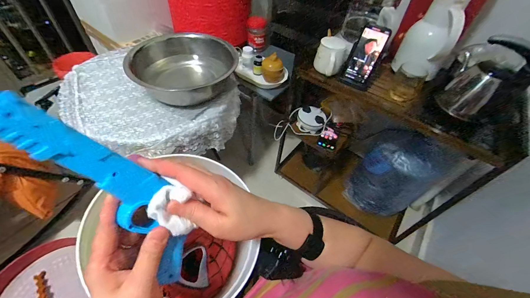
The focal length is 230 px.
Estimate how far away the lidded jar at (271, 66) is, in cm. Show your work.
Edge pixels: (273, 52), (273, 83)
Physical size ≈ 13.6 cm
Apparent size = 83 − 52 = 31 px
Distance = focal length × physical size ÷ apparent size = 230 × 13.6 ÷ 31 = 100.9 cm
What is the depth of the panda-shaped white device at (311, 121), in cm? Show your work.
Edge pixels: (296, 119), (326, 119)
Physical size ≈ 13.4 cm
Apparent size = 326 − 296 = 30 px
Distance = focal length × physical size ÷ apparent size = 230 × 13.4 ÷ 30 = 102.7 cm
